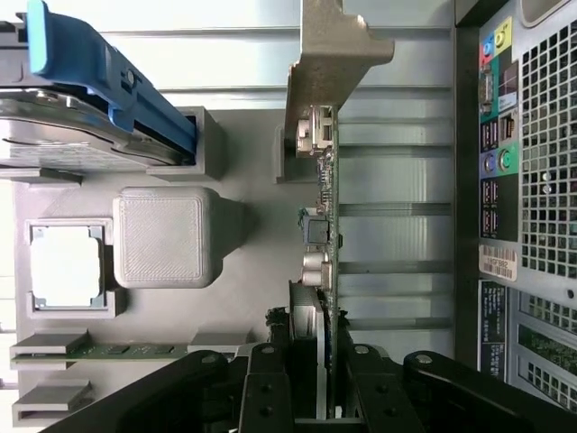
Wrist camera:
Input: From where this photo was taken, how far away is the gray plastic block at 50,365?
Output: 21.5 cm
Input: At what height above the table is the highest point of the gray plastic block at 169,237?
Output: 14.7 cm
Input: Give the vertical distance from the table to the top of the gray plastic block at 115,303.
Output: 2.3 cm
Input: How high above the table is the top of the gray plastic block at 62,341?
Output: 3.4 cm
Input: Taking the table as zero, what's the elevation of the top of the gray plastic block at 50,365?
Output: 3.6 cm
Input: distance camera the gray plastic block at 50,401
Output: 21.9 cm
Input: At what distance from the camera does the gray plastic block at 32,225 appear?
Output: 22.5 cm
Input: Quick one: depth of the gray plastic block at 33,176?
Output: 19.9 cm
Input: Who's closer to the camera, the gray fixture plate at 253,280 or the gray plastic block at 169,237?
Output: the gray plastic block
